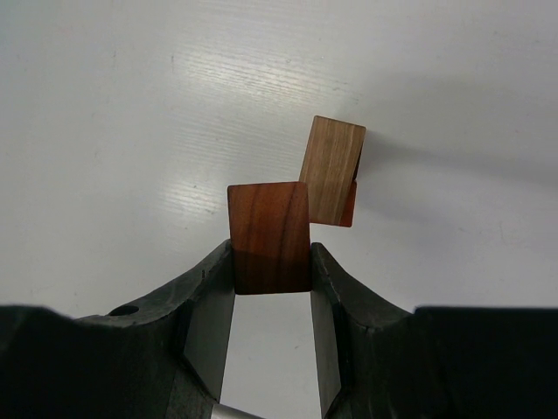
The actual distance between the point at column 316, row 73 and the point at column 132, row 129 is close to 200 mm.
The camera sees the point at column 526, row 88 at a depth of 281 mm.
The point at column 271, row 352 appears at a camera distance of 393 mm.
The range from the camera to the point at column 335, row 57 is 307 mm.
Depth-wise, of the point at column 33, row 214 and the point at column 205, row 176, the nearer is the point at column 205, row 176.
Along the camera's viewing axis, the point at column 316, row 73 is 313 mm out.
